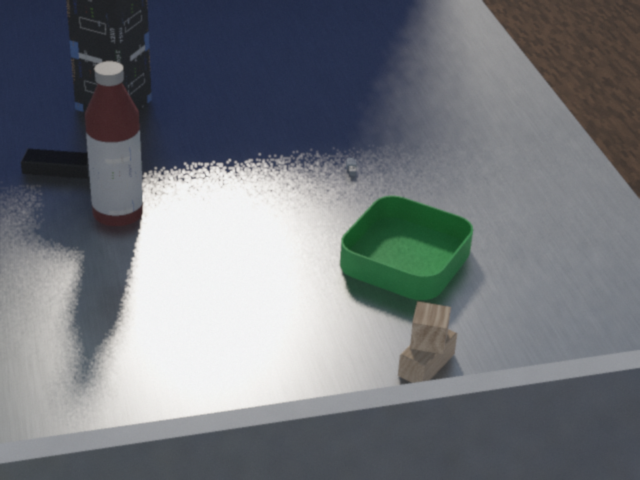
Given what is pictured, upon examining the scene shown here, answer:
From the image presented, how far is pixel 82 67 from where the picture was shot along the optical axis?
160.8 cm

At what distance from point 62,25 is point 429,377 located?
87.7 cm

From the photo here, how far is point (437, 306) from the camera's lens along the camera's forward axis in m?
1.26

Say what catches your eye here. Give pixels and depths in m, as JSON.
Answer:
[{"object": "bottle", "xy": [114, 149], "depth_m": 1.390}, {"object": "tray", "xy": [406, 247], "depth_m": 1.434}]

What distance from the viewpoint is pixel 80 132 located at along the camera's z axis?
1.61 metres

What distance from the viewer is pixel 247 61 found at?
177.7cm

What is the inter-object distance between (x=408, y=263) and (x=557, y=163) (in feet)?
0.97

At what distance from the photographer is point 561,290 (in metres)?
1.39

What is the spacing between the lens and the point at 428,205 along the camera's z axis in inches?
57.14

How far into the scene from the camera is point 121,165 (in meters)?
1.40

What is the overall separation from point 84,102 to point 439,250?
518 mm

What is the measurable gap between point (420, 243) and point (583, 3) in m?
2.14

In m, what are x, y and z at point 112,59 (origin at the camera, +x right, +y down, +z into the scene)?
(-0.257, -0.223, 1.580)

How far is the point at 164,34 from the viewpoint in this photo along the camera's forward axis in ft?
6.01

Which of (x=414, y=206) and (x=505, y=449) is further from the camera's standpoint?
(x=414, y=206)

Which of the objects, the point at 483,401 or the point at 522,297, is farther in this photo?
the point at 522,297

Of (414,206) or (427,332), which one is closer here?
(427,332)

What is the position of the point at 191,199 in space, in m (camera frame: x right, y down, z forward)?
(-0.151, -0.048, 1.499)
